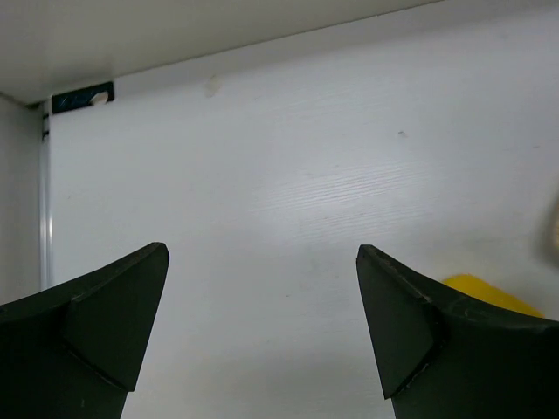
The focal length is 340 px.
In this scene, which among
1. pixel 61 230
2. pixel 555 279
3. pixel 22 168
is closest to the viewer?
pixel 555 279

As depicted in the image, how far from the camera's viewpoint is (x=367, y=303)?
13.5cm

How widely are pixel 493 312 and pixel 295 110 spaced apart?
0.406 m

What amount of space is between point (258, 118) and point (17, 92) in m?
0.383

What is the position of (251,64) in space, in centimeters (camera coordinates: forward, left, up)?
(47.0, 3.0, 20.5)

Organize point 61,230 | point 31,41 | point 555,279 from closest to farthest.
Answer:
point 555,279
point 31,41
point 61,230

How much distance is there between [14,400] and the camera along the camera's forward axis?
0.220 ft

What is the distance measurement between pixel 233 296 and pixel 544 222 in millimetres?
372

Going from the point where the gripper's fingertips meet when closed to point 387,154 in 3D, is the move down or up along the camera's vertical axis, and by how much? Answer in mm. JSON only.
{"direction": "up", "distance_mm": 89}

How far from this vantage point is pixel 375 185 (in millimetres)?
420

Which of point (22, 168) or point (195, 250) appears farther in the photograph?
point (22, 168)

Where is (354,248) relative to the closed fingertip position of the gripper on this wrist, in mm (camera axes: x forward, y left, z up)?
(265, -104, -26)

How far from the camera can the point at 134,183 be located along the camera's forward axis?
480mm

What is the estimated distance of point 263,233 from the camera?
1.436ft

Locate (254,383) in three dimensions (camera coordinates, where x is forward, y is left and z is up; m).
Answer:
(0.416, 0.022, -0.209)

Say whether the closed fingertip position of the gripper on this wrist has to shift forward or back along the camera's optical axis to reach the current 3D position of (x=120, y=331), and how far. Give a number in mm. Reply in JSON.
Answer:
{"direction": "back", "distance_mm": 44}

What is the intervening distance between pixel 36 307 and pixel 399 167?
0.407m

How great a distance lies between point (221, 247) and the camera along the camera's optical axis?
445 millimetres

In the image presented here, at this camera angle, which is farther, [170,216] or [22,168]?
[22,168]

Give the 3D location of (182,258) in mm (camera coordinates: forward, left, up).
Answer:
(453, 119, -61)

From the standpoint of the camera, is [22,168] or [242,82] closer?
[242,82]

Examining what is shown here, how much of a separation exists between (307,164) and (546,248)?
0.940 feet

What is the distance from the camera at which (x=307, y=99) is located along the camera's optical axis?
449mm

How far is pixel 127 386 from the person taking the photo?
0.113 meters

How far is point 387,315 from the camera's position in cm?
11.0

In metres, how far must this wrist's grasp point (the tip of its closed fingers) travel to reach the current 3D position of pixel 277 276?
0.285

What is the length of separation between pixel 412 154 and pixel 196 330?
34.8 centimetres
